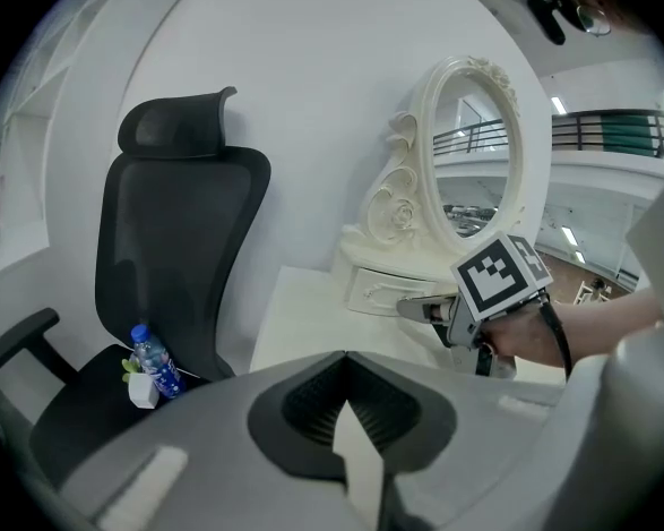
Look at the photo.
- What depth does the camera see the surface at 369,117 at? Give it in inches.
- 14.2 inches
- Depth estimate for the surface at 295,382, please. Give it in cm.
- 6.8 centimetres
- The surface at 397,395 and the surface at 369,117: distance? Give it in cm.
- 54.5 centimetres
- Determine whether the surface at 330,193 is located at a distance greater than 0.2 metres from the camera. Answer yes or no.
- yes
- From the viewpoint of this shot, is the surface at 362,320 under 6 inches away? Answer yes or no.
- no
